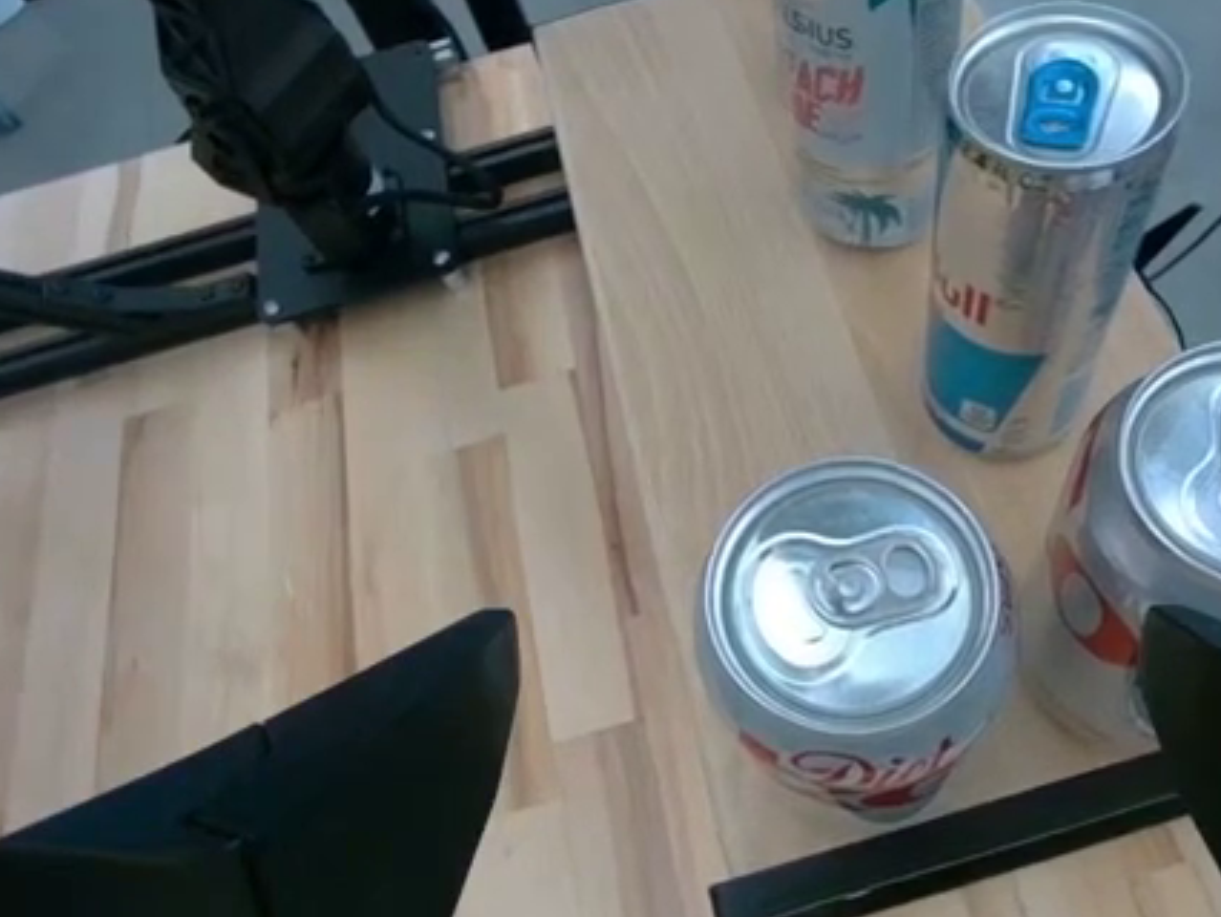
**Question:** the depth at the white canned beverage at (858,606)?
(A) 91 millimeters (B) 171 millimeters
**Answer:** (B)

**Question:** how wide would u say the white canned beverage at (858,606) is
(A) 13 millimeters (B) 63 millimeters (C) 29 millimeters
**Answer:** (B)

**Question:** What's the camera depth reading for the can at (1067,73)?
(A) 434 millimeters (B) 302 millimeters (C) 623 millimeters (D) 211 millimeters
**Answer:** (D)

